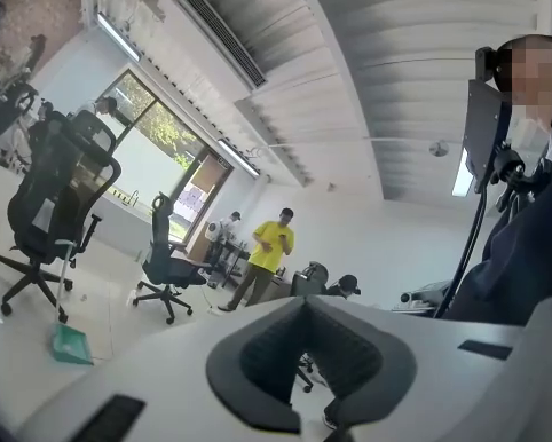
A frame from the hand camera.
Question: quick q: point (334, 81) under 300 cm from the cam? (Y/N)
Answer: Y

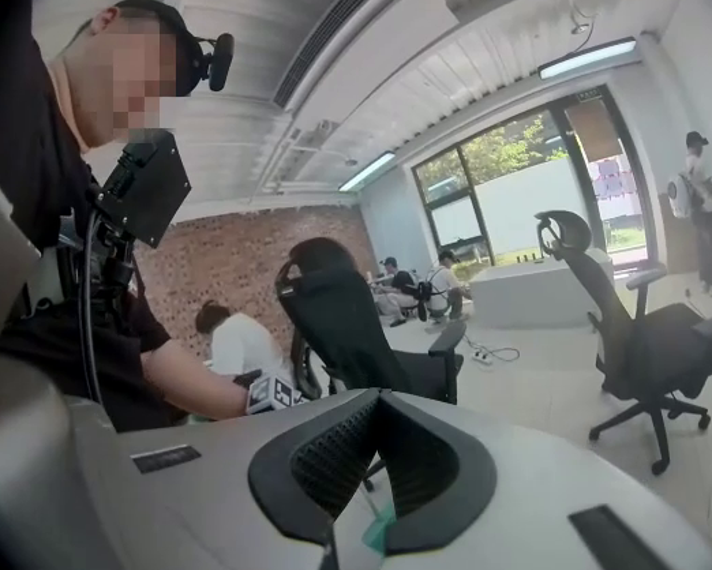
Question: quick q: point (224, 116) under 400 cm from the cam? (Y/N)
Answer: Y

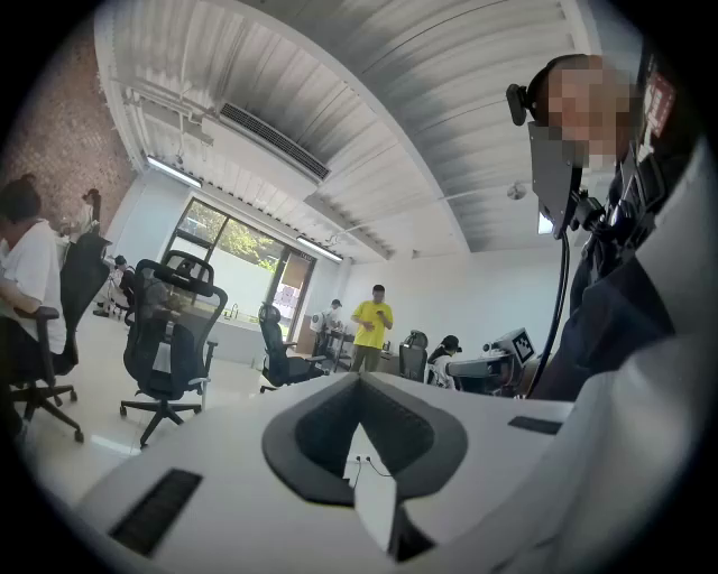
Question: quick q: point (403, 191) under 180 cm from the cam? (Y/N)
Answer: N

